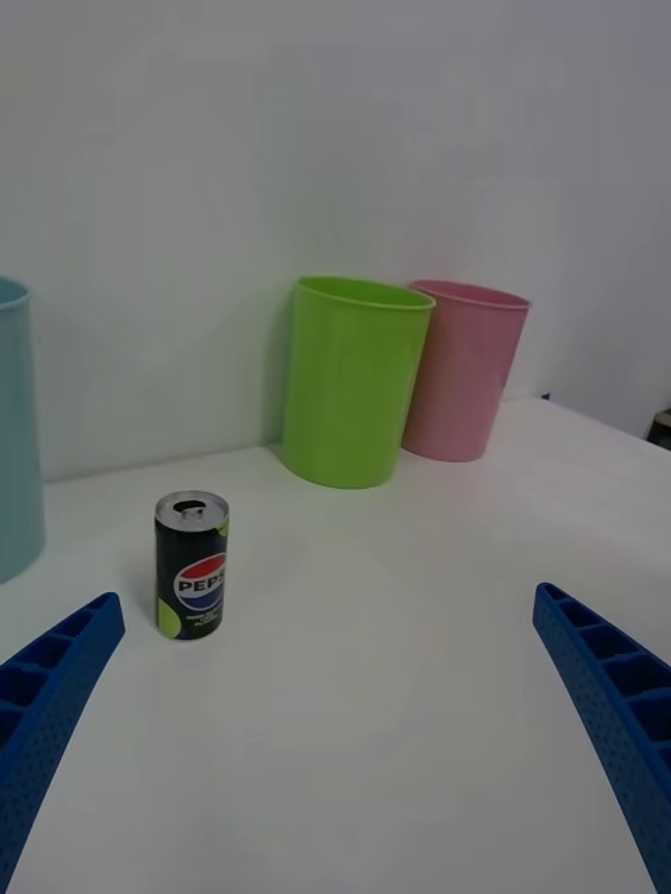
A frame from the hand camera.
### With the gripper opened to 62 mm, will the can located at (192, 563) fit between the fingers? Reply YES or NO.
YES

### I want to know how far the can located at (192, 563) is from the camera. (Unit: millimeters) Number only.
380

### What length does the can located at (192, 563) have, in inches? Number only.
4.4

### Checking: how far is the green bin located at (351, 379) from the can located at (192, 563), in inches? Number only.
11.8

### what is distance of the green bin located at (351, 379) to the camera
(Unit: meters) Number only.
0.606

